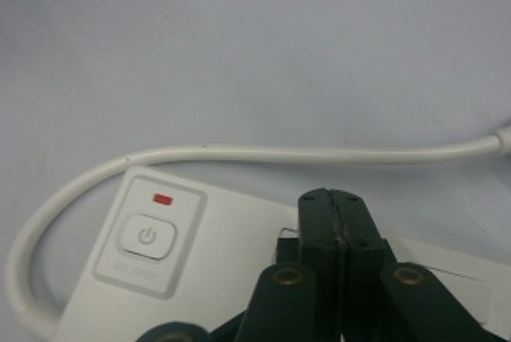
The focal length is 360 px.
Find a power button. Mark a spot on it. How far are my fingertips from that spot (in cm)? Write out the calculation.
Where the fingertips would meet: at (324, 218), depth ≈ 11.2 cm
Power button: at (147, 238), depth ≈ 12.3 cm
Forward = object depth − fingertip depth = 12.3 − 11.2 = 1.1 cm
Right of the fingertips ≈ -6.0 cm
Down from the fingertips ≈ 0.7 cm
Straight-line distance = √(forward² + right² + down²) = √(1.1² + (-6.0)² + 0.7²) = 6.1 cm
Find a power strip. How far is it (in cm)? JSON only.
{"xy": [183, 250], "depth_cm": 12.3}
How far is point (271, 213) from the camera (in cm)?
12.8
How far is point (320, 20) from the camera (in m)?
0.182
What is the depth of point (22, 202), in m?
0.153
